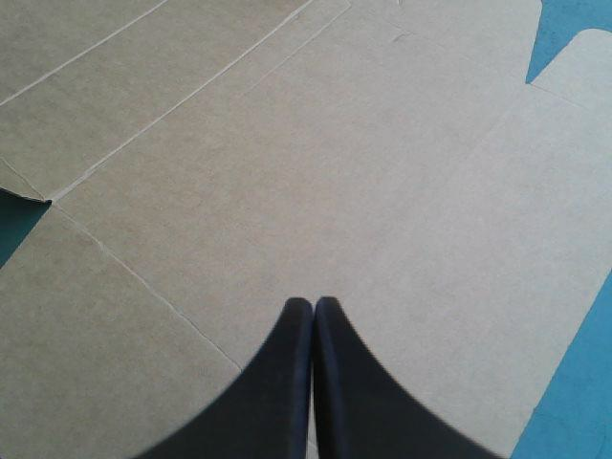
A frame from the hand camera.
Query: For the box at pixel (288, 143) and the spot at pixel (44, 398), which is farther from the camera? Use a full sentence.
Result: As for the box at pixel (288, 143) and the spot at pixel (44, 398), the farther away is the box at pixel (288, 143).
Query: Kindly provide the distance between the spot at pixel (45, 387) and the box at pixel (288, 143). Use a full sentence.
Result: The distance of the spot at pixel (45, 387) from the box at pixel (288, 143) is about 192mm.
Query: What depth does the camera see the spot at pixel (45, 387) at? Use a full sentence.
Result: The spot at pixel (45, 387) appears at a camera distance of 230mm.
Query: please estimate depth for the spot at pixel (477, 107)
Use a full sentence.
Result: As far as I can tell, the spot at pixel (477, 107) is 333mm from the camera.
